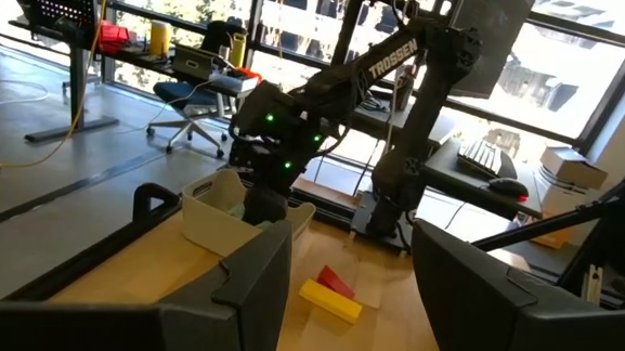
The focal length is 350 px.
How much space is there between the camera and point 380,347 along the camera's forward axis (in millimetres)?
476

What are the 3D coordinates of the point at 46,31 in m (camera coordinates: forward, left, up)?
(2.151, 1.629, 0.877)

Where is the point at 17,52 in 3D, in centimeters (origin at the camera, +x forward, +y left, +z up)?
(380.5, 318.3, 132.8)

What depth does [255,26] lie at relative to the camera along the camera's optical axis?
3.334 metres

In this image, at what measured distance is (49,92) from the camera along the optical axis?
11.295ft

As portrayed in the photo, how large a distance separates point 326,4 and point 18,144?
2.642 m

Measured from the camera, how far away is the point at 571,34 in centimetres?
292.5

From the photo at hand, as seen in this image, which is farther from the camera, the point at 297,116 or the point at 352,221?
the point at 352,221

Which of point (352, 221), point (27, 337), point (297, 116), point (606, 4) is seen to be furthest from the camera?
point (606, 4)

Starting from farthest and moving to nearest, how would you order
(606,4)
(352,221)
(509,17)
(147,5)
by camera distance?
1. (147,5)
2. (606,4)
3. (509,17)
4. (352,221)

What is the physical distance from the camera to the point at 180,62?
2.068 meters

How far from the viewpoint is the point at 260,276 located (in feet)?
0.233

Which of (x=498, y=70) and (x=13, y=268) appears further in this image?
(x=13, y=268)

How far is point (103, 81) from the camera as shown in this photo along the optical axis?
12.456 feet

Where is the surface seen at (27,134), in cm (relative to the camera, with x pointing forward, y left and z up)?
(255.5, 207.4, 29.5)

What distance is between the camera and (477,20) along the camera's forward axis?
0.969 metres

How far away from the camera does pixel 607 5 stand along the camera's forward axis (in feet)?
9.092

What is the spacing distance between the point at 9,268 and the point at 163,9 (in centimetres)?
282.4

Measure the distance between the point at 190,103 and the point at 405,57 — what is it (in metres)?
2.658

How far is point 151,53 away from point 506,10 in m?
1.984

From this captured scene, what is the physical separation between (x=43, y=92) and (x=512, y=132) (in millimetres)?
4523

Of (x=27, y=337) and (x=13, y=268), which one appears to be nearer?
(x=27, y=337)

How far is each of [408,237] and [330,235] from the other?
15.7 cm
